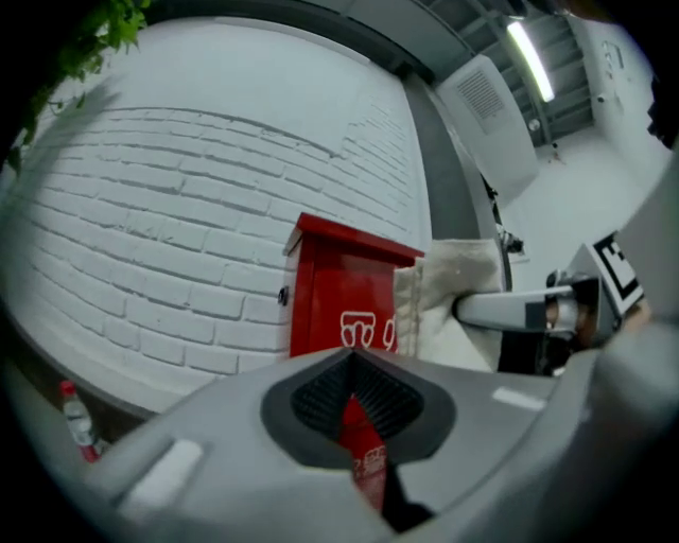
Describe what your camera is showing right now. A red box with a sloped lid stands by a white-painted wall, with my gripper's jaws in front, a pale cloth item and another gripper-like device to the right, and a bottle at the lower left.
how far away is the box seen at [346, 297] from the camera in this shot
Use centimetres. 17.7
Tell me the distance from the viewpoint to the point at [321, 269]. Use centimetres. 17.1
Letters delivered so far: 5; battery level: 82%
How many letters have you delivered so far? I have delivered 5 letters so far.
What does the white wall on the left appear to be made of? Painted brick
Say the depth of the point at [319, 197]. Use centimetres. 44.7
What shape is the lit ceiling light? A long, straight bar
